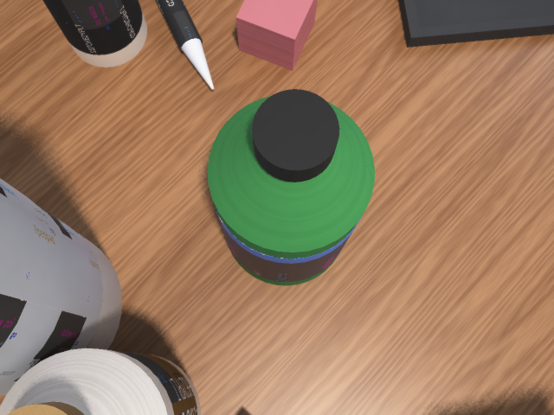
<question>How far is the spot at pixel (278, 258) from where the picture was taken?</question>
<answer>24.9 cm.</answer>
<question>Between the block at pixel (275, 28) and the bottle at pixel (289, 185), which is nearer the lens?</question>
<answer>The bottle.</answer>
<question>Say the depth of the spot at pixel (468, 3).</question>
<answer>37.7 cm.</answer>
